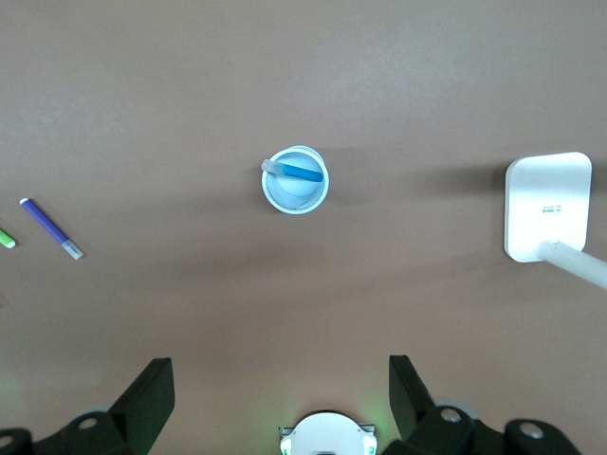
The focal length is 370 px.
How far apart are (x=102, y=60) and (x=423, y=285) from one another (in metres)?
0.63

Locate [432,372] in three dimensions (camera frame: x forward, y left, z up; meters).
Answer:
(0.667, -0.232, -0.262)

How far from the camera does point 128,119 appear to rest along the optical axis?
1.900 ft

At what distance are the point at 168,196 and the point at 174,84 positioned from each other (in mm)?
177

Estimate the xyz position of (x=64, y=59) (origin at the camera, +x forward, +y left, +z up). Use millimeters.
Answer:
(561, 373, 262)

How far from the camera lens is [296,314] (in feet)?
2.14

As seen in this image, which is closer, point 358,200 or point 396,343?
point 358,200

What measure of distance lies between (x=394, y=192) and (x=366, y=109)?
0.14 metres

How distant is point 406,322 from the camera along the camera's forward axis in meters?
0.64

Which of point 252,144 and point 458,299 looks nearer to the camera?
point 252,144

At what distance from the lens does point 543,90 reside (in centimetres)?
53.1

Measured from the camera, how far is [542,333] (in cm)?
63.3

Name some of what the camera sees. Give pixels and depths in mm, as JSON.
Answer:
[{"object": "blue cup", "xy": [295, 195], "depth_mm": 582}, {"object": "blue marker", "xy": [296, 171], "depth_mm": 566}]

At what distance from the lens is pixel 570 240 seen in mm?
571

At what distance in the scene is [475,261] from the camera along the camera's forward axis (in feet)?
1.99

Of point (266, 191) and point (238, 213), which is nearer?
point (266, 191)

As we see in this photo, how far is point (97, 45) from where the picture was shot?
55.2 centimetres

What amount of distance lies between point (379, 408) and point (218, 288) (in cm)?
38.1
